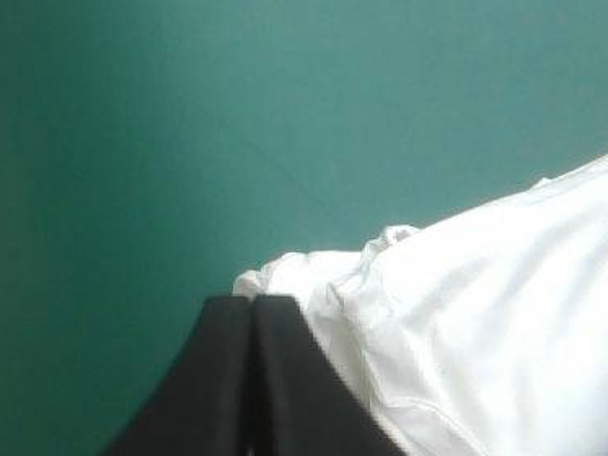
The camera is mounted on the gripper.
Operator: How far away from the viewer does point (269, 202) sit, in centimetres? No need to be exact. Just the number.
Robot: 48
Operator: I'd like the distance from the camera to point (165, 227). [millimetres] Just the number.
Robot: 480
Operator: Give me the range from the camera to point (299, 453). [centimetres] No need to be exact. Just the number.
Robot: 8
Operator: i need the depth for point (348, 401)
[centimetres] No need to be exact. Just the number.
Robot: 9
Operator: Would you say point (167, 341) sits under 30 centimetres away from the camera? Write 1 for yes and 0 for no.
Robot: 0
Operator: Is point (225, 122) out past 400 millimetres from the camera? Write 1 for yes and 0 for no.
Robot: 1
